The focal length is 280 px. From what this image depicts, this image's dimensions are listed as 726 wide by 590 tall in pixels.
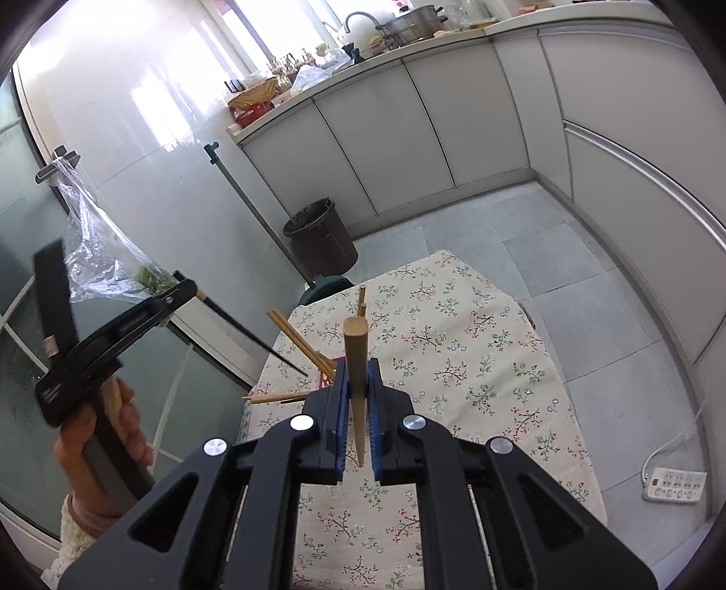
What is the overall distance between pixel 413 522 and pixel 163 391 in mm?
509

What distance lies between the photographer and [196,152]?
804 mm

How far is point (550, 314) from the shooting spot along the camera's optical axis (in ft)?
2.172

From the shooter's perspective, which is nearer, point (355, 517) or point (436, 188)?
point (355, 517)

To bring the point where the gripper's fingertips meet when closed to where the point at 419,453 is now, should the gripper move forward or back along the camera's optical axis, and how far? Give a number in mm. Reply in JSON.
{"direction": "back", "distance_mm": 58}

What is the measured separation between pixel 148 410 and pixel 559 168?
140.5 centimetres

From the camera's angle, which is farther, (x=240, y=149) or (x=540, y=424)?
(x=240, y=149)

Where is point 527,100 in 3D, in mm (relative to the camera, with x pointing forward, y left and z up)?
(717, -652, 771)

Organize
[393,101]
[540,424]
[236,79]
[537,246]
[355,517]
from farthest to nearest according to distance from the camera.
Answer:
[236,79], [393,101], [537,246], [355,517], [540,424]

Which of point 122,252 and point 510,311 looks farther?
point 510,311

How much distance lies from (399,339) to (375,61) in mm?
1036

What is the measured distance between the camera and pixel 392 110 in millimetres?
952

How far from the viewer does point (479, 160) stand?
1.068 metres

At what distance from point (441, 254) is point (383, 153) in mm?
709

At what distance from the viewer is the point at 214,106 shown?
36.84 inches

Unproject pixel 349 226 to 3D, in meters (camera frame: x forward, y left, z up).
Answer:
(1.378, 0.042, 0.370)

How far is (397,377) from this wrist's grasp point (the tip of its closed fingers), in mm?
371

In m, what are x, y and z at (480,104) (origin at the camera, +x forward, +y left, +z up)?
(0.875, -0.514, 0.821)

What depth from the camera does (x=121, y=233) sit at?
0.345 m

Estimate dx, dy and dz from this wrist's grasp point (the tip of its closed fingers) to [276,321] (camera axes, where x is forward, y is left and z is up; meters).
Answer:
(0.294, 0.128, 0.003)

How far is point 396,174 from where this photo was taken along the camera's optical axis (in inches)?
45.92

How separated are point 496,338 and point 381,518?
342 mm

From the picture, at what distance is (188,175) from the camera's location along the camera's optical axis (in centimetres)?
76.2

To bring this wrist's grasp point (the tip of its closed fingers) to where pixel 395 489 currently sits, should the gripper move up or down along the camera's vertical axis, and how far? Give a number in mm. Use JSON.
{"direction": "down", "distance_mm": 240}

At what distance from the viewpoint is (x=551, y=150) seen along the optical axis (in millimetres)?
754

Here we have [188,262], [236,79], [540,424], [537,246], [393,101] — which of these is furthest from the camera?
[236,79]

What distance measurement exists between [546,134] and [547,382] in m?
0.936
